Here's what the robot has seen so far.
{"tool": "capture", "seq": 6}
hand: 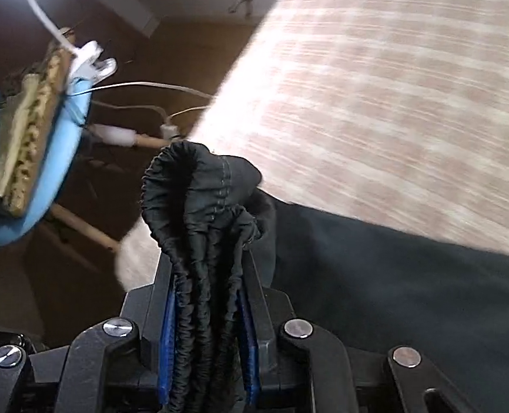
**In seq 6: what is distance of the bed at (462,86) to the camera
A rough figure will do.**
24 centimetres

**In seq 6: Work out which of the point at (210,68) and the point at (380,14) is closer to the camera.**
the point at (380,14)

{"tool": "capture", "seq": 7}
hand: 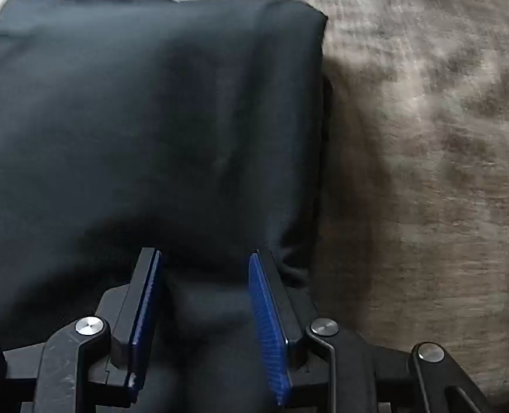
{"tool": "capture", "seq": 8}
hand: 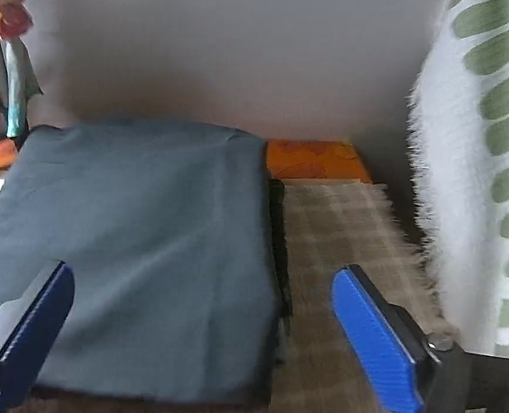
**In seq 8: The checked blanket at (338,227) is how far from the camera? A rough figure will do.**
41 centimetres

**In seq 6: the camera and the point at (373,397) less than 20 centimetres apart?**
yep

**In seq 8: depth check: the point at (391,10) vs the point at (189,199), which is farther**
the point at (391,10)

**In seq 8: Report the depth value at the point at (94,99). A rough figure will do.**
40 centimetres

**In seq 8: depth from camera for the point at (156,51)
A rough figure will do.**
38 centimetres

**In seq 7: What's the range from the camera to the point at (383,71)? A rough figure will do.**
21 centimetres

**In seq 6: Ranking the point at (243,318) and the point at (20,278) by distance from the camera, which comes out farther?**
the point at (20,278)

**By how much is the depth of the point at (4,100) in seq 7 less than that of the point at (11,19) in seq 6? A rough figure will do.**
92 centimetres

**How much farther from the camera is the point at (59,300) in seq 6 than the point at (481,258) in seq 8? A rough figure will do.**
80 centimetres

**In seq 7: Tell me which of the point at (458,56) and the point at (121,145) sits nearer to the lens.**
the point at (121,145)

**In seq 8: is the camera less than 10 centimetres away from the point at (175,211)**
nope

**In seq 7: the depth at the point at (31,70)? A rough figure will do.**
16 centimetres

